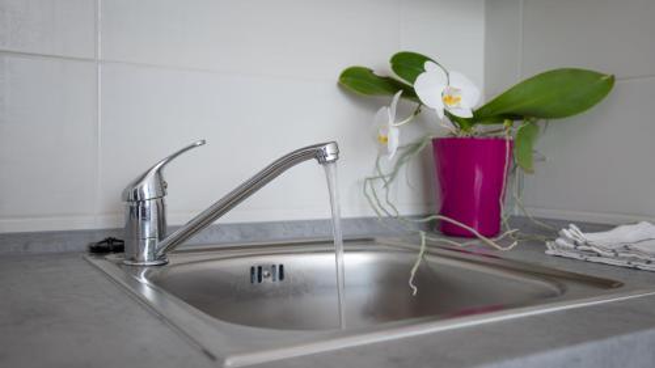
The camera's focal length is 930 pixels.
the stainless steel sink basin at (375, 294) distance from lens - 48 in
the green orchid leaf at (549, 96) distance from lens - 49 in
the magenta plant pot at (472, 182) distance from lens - 51 in
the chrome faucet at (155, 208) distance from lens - 42 in
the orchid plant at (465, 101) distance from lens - 48 in
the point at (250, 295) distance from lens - 45 in
